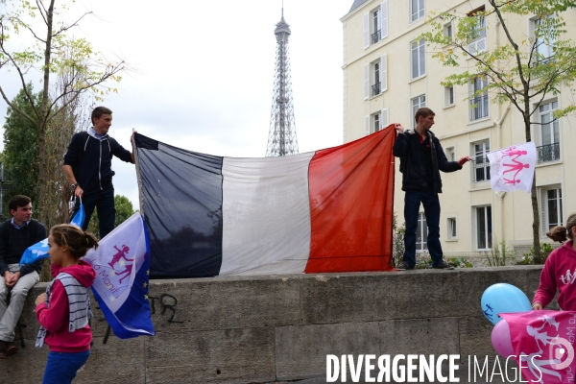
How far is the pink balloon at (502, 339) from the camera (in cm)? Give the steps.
Edges: (500, 319), (508, 356)
True size ≈ 29.1 cm
Size in the image = √((508 − 500)² + (356 − 319)²) = 38 px
Focal length ≈ 670 px
Distance = focal length × true size ÷ size in the image = 670 × 29.1 ÷ 38 = 513.1 cm
